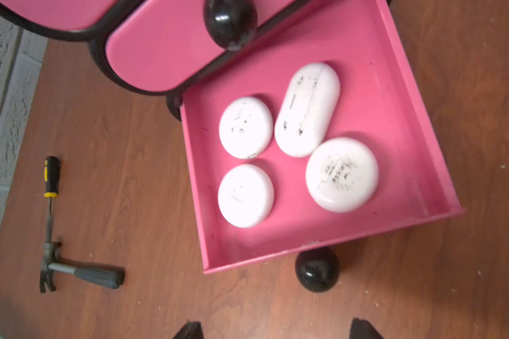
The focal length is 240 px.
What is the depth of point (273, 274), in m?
0.20
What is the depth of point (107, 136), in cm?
32.6
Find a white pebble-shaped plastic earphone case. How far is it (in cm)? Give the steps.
Pixel: (311, 96)
Edge pixels: (283, 100), (331, 118)
Apparent span = √((331 − 283)² + (118 − 100)²) = 51 px
Physical span ≈ 3.8 cm
Distance = focal length × physical span / apparent span = 240 × 3.8 / 51 = 17.9 cm
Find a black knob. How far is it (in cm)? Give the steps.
Pixel: (229, 11)
Edge pixels: (204, 22), (257, 22)
Apparent span = 257 − 204 = 53 px
Physical span ≈ 2.9 cm
Distance = focal length × physical span / apparent span = 240 × 2.9 / 53 = 13.1 cm
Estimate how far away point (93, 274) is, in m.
0.28
